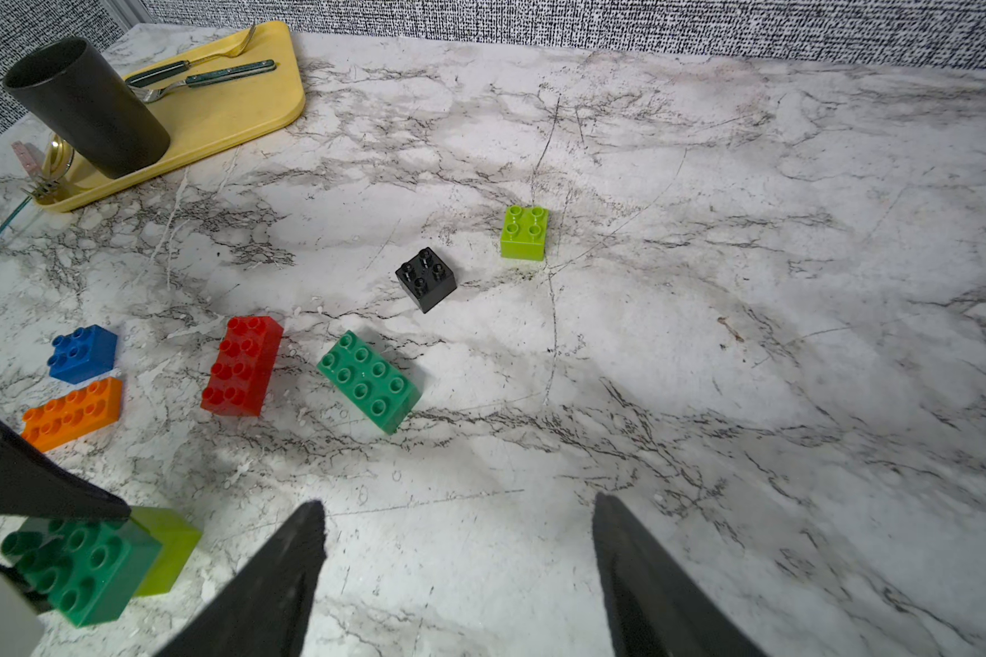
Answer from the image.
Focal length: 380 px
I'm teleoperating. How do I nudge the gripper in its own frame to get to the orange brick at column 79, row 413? Left 27.7 centimetres, then down 9.7 centimetres, then forward 14.9 centimetres
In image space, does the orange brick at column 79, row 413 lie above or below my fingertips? Above
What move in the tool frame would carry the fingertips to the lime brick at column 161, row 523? Left 17.1 centimetres, then down 11.1 centimetres, then forward 7.9 centimetres
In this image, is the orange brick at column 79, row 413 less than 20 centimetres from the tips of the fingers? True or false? False
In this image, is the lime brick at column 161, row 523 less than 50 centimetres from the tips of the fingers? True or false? True
